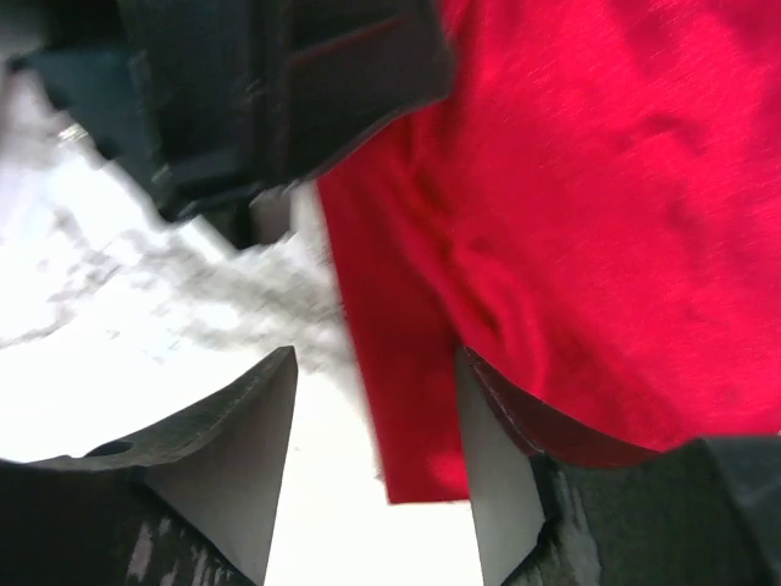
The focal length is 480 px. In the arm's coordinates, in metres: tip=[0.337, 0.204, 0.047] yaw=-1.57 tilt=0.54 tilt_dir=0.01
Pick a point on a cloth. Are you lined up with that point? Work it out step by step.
Cloth: pixel (570, 219)
Going straight down, the gripper lands at: (378, 320)
Error right in the picture ≈ 0.068 m
Error up in the picture ≈ 0.037 m
Picture right, in the arm's axes = (cos(yaw), sin(yaw)) = (cos(-1.57), sin(-1.57)) = (0.001, -1.000)
Picture up, in the arm's axes = (-sin(yaw), cos(yaw)) = (1.000, 0.001)
Move = error right * picture right + error up * picture up = 0.068 * (0.001, -1.000) + 0.037 * (1.000, 0.001) = (0.037, -0.068) m
Goal = tip + move = (0.337, 0.204) + (0.037, -0.068) = (0.374, 0.136) m
Length of the move = sqrt(0.037^2 + (-0.068)^2) = 0.077 m
Lined up (within 0.02 m)? 0.077 >= 0.02, so no
